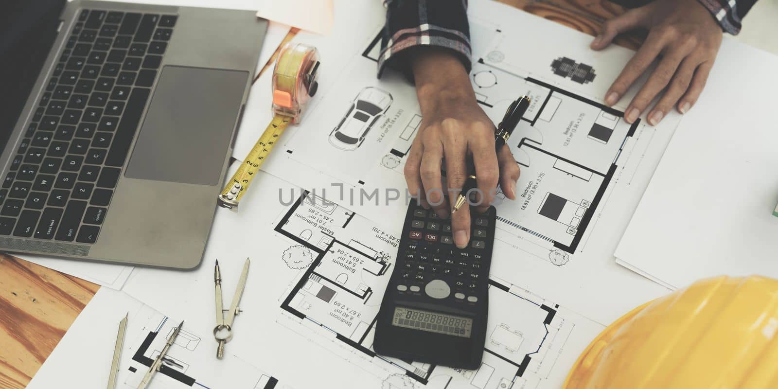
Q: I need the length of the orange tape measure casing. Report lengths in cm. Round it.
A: 7
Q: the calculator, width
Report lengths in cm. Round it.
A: 8
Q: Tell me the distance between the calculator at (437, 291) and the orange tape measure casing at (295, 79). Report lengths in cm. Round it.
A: 23
